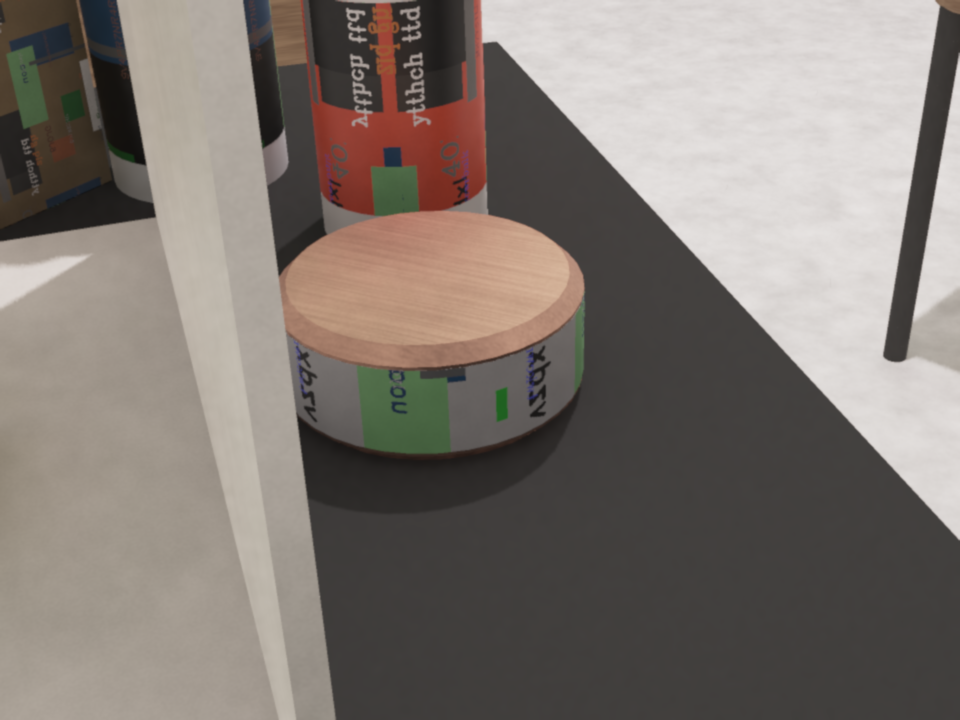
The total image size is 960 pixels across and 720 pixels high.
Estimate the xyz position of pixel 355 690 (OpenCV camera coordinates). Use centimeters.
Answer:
(-2.6, 6.8, 26.1)

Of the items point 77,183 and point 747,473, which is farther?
point 77,183

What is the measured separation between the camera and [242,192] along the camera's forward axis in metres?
0.144

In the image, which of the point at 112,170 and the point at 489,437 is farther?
the point at 112,170

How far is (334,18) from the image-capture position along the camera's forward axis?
0.389 m

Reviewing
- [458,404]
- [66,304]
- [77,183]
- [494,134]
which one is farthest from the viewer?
[494,134]

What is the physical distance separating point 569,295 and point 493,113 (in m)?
0.225

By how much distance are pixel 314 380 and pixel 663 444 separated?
0.093m

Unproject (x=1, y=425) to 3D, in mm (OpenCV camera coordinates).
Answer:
(-128, 18, 338)

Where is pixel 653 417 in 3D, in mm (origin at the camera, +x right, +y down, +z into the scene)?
(47, 16, 342)

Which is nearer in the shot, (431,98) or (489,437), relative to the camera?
(489,437)

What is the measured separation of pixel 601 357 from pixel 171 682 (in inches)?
6.43

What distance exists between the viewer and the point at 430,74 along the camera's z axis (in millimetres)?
397

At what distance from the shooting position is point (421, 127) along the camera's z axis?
0.404 meters

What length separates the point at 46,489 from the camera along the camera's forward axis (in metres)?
0.313

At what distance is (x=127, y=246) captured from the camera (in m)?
0.427

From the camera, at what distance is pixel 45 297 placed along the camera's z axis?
0.398 meters

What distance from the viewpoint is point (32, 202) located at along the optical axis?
1.514 ft

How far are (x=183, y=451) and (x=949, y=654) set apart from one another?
18.9 cm

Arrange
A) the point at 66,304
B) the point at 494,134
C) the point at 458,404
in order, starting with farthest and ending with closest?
the point at 494,134 > the point at 66,304 > the point at 458,404

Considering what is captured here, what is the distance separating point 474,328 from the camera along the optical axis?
1.036 feet

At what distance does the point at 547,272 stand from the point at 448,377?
4.8 centimetres

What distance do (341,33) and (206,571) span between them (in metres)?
0.183
